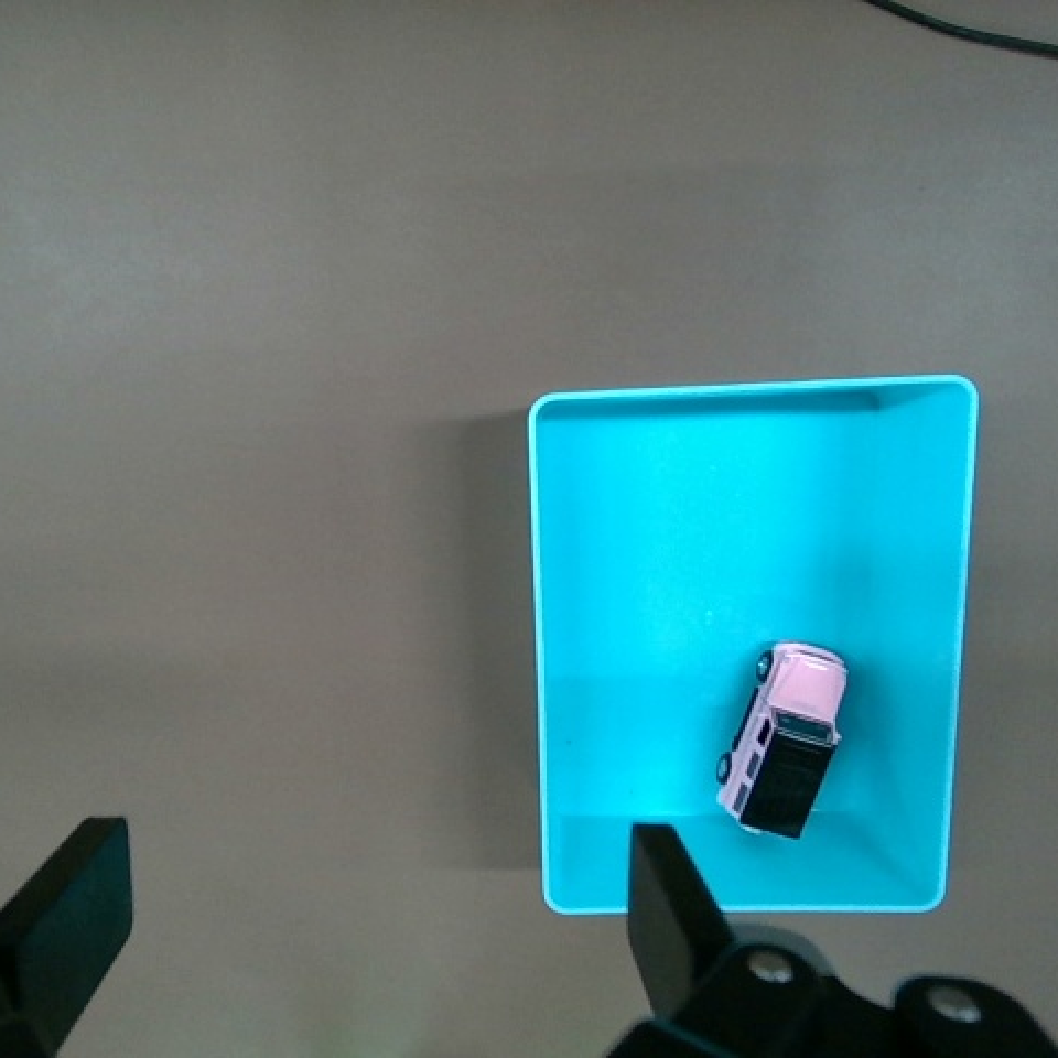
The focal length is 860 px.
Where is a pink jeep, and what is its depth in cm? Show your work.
Location: (774, 765)
Edges: (748, 826), (819, 648)
Span in pixels = sqrt((819 - 748)^2 + (826 - 648)^2) = 192 px
Physical span ≈ 12.5 cm
Depth = focal length * physical span / span in pixels = 860 * 12.5 / 192 = 56.0 cm
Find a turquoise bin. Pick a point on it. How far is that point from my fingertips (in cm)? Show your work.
Where the fingertips would meet: at (387, 843), depth ≈ 16.4 cm
Turquoise bin: at (715, 523), depth ≈ 56.9 cm
Forward = object depth - fingertip depth = 56.9 - 16.4 = 40.5 cm
Right of the fingertips ≈ 19.2 cm
Down from the fingertips ≈ -6.6 cm
Distance = sqrt(forward^2 + right^2 + down^2) = sqrt(40.5^2 + 19.2^2 + (-6.6)^2) = 45.3 cm
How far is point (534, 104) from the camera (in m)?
0.527
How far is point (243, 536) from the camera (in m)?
0.595
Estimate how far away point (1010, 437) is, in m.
0.546
